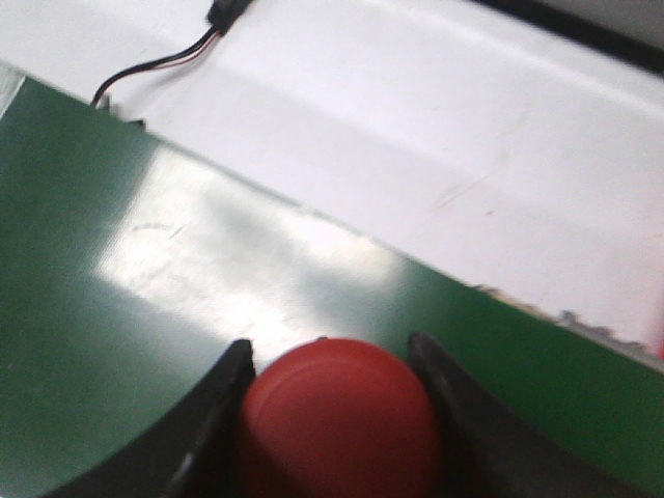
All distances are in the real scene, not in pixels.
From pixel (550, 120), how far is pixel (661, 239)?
8.7 centimetres

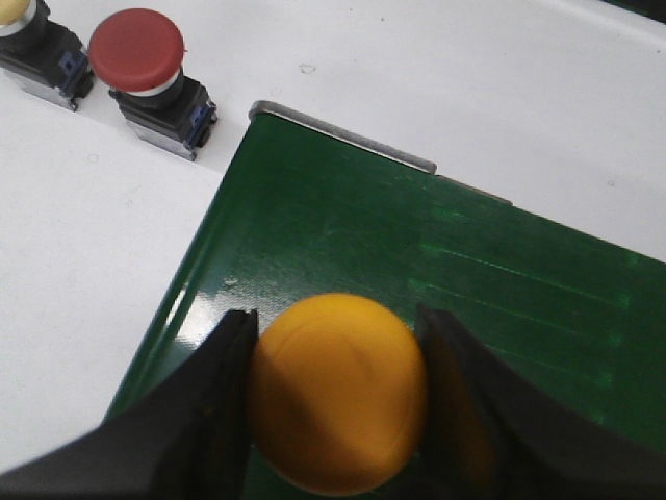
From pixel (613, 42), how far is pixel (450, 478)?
30.6 centimetres

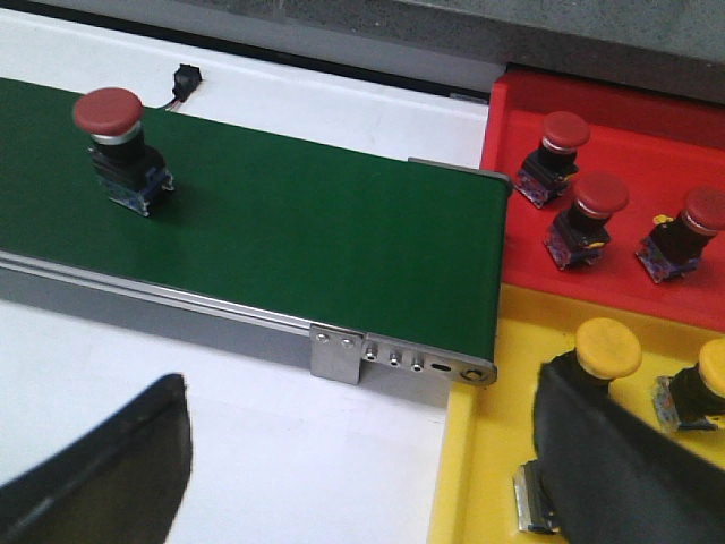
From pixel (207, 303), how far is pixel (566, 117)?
30.5 centimetres

